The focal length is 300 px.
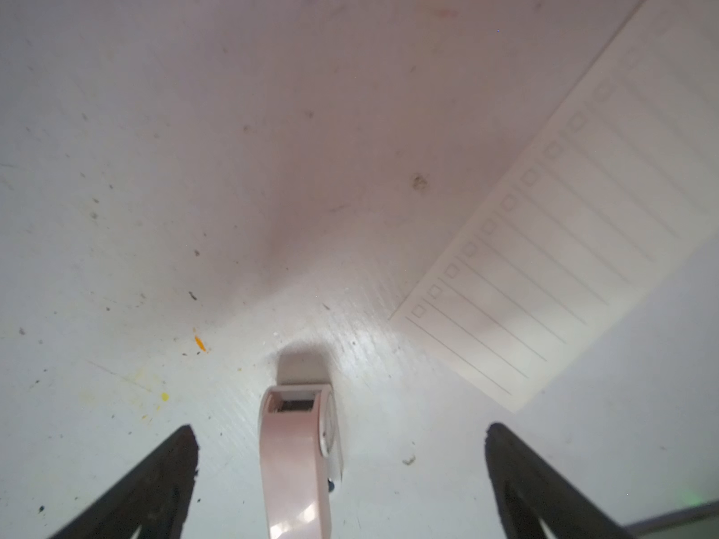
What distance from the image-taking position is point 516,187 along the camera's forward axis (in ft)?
0.369

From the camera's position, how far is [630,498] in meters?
0.153

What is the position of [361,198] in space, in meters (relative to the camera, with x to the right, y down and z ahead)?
(0.000, -0.025, 0.115)

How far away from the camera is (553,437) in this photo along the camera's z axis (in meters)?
0.144

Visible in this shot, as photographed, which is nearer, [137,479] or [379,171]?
[137,479]

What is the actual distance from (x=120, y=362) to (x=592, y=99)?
0.721ft

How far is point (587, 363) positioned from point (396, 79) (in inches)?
5.17

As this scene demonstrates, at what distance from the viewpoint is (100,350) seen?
14.1cm

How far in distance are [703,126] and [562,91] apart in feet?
0.153

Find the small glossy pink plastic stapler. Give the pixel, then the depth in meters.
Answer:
[295,467], 0.119 meters

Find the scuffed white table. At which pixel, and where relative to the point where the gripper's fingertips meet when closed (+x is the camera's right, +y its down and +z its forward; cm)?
(113, 187), offset (-9.6, -8.1, 2.2)

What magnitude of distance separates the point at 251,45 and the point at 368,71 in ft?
0.134

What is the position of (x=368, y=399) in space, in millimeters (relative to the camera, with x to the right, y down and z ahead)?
(4, 57, 143)

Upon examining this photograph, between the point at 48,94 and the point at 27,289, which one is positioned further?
the point at 27,289

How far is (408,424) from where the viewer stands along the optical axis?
14.6cm

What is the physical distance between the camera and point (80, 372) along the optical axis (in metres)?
0.145

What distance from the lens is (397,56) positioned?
101 millimetres

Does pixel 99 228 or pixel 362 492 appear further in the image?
pixel 362 492

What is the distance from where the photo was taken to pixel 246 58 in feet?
0.337
